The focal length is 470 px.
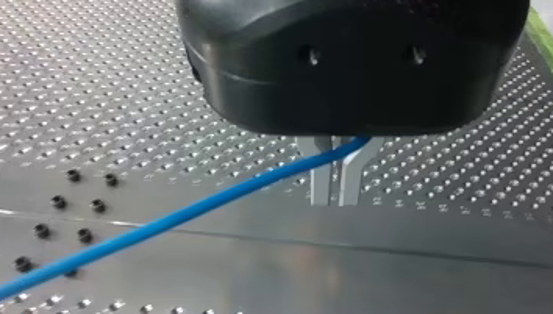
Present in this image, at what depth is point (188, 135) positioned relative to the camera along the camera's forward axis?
0.46m

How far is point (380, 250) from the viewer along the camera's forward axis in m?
0.37

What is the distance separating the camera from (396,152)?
0.47 meters

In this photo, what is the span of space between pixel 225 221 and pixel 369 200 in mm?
128

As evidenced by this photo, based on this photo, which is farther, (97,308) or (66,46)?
(66,46)

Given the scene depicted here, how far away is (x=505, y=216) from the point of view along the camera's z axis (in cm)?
41.6

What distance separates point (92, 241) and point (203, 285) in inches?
3.54

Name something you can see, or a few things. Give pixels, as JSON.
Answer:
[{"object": "blue cable", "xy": [160, 225]}]

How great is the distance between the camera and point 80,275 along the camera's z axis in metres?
0.33

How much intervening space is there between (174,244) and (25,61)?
30.6 centimetres

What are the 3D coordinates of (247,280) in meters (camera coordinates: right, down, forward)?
(-0.021, 0.088, 0.339)

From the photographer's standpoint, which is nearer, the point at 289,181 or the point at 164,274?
the point at 164,274

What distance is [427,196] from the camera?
427 millimetres

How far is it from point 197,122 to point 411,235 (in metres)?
0.23

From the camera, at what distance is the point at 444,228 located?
396mm

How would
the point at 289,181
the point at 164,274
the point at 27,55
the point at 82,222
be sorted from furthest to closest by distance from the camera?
the point at 27,55, the point at 289,181, the point at 82,222, the point at 164,274

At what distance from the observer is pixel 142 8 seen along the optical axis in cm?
65.9

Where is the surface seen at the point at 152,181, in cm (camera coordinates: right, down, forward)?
(-10.4, 2.1, 40.6)
